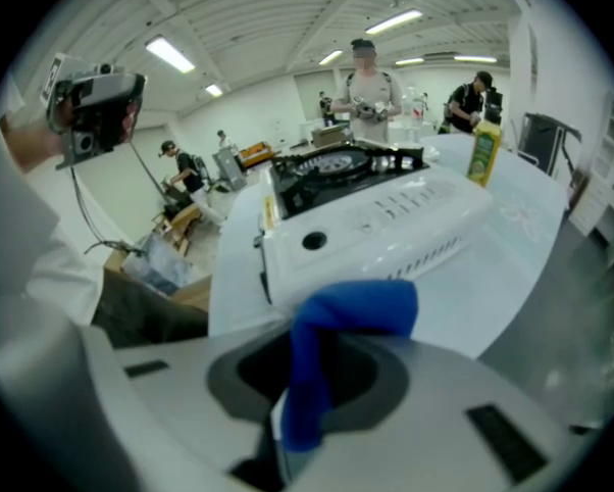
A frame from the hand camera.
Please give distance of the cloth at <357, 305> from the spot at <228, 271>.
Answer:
approximately 24.5 cm
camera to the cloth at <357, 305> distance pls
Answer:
approximately 7.8 cm
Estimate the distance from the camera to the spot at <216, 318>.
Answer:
approximately 20.0 cm
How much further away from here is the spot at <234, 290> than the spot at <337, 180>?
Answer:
approximately 3.4 cm
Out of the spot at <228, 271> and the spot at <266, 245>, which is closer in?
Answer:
the spot at <266, 245>
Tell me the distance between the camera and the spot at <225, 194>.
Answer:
approximately 373.3 cm
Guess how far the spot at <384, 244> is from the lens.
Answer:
approximately 10.7 cm
